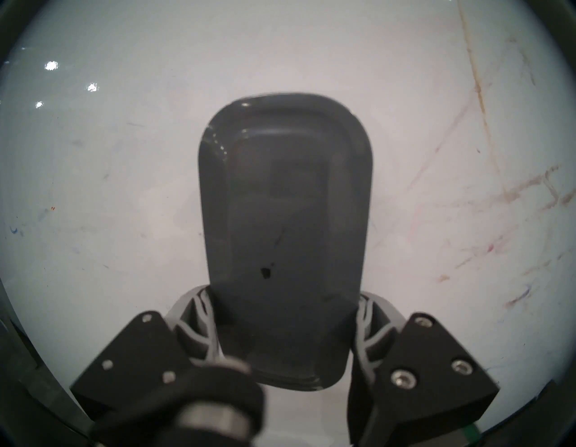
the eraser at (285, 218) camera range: 7.5 cm
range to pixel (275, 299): 8.5 cm
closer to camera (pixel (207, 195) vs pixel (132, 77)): pixel (207, 195)
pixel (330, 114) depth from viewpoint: 6.6 cm
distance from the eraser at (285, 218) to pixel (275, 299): 3.4 cm
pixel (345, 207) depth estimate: 7.3 cm
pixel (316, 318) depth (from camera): 8.4 cm
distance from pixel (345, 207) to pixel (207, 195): 4.9 cm
